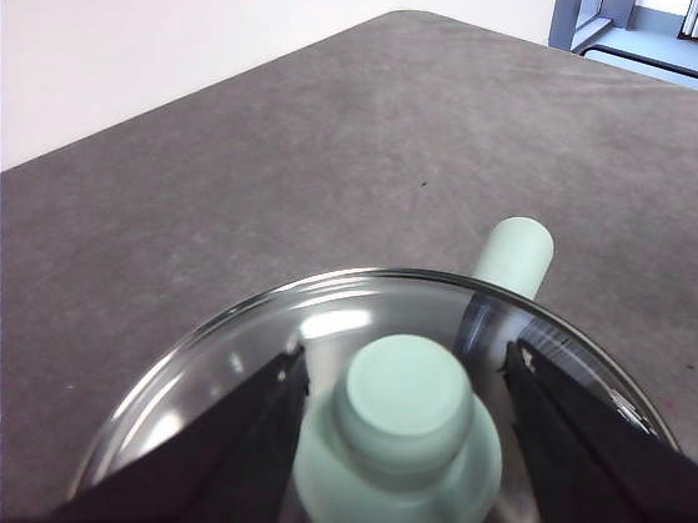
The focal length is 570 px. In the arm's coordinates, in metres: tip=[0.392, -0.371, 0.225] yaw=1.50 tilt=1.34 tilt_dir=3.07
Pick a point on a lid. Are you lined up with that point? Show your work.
Lid: at (337, 311)
Going straight down, the gripper lands at: (413, 373)
Error right in the picture ≈ -0.026 m
Error up in the picture ≈ 0.059 m
Picture right, in the arm's axes = (cos(yaw), sin(yaw)) = (cos(1.50), sin(1.50)) = (0.071, 0.997)
Picture up, in the arm's axes = (-sin(yaw), cos(yaw)) = (-0.997, 0.071)
Move = error right × picture right + error up × picture up = -0.026 × (0.071, 0.997) + 0.059 × (-0.997, 0.071) = (-0.061, -0.022) m
Goal = tip + move = (0.392, -0.371) + (-0.061, -0.022) = (0.331, -0.393) m
Distance to move = √((-0.061)² + (-0.022)²) = 0.065 m
Lined up (within 0.02 m)? 0.065 ≥ 0.02, so no
